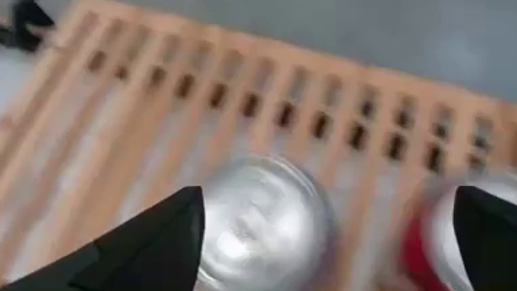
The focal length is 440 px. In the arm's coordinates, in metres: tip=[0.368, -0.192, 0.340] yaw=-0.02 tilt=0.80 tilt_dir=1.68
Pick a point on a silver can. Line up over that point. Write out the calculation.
Silver can: pixel (263, 248)
Where the gripper would land: (345, 289)
Offset right in the image ≈ -0.029 m
Offset up in the image ≈ 0.002 m
Image right, in the arm's axes = (cos(yaw), sin(yaw)) = (cos(-0.02), sin(-0.02)) = (1.000, -0.020)
Image up, in the arm's axes = (-sin(yaw), cos(yaw)) = (0.020, 1.000)
Move = offset right × image right + offset up × image up = -0.029 × (1.000, -0.020) + 0.002 × (0.020, 1.000) = (-0.029, 0.003) m
New position = tip + move = (0.368, -0.192) + (-0.029, 0.003) = (0.339, -0.189) m
Length of the move = √((-0.029)² + 0.003²) = 0.029 m
Lined up before moving (within 0.02 m)? 0.029 ≥ 0.02, so no
